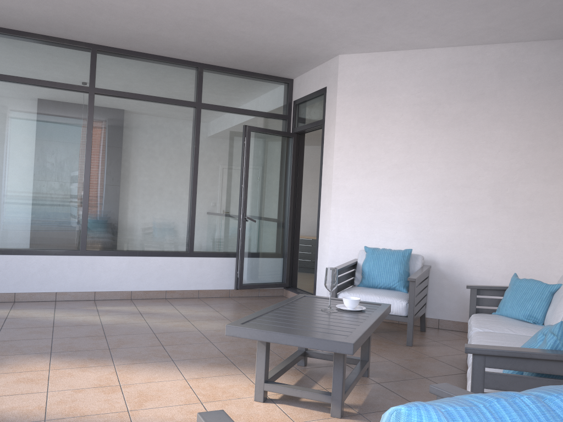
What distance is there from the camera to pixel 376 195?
17.2ft

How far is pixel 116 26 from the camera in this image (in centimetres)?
494

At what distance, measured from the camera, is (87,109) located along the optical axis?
5.52 metres

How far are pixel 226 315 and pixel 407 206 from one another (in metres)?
2.22

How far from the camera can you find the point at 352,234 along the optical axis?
5.34m

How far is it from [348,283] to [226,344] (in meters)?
1.54

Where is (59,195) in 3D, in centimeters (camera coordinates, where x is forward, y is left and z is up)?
(542, 247, 17)

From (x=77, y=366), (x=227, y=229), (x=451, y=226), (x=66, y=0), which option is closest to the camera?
(x=77, y=366)

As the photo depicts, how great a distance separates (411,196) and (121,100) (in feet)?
11.4

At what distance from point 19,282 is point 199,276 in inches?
77.4

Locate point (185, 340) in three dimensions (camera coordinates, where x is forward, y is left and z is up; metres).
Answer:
(4.04, 0.80, -1.08)

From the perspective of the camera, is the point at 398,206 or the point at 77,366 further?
the point at 398,206

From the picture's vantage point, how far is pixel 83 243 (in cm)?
550

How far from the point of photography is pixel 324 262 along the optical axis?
551cm

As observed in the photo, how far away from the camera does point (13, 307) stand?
4920 millimetres

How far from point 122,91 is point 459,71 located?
373 cm

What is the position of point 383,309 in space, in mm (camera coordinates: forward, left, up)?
(3349, -701, -678)

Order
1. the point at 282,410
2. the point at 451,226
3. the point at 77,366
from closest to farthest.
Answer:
the point at 282,410
the point at 77,366
the point at 451,226

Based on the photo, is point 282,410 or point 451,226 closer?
point 282,410

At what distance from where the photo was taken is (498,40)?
4.78 meters

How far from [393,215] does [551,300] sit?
198 cm

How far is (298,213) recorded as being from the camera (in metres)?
6.49

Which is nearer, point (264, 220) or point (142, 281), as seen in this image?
point (142, 281)
